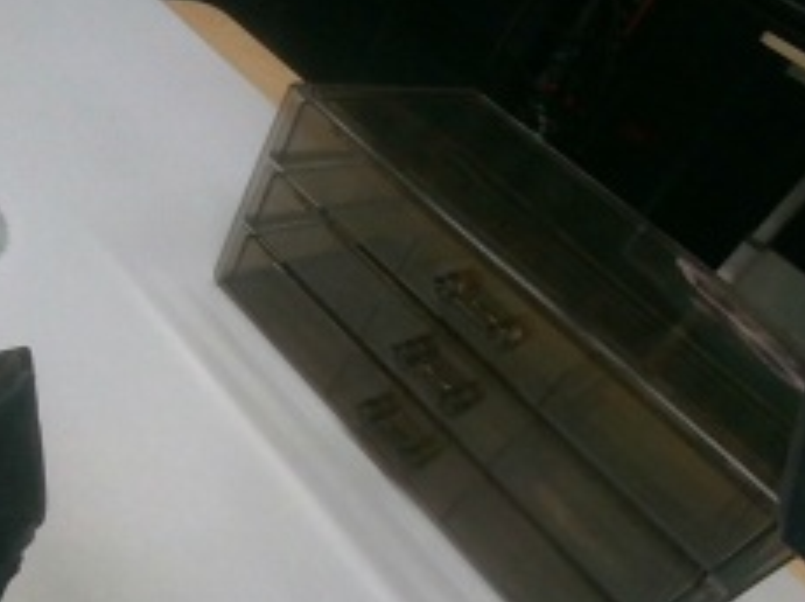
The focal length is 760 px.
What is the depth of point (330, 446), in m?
0.31
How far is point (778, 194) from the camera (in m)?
1.51
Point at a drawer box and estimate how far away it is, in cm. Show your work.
Location: (551, 376)
Edge pixels: (292, 92), (751, 582)
Apparent size = √((751 − 292)² + (582 − 92)²) = 671 px
Physical size ≈ 23.1 cm
Depth = focal length × physical size / apparent size = 760 × 23.1 / 671 = 26.2 cm
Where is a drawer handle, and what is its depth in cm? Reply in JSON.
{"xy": [460, 288], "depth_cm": 26.8}
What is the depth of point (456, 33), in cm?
176.9
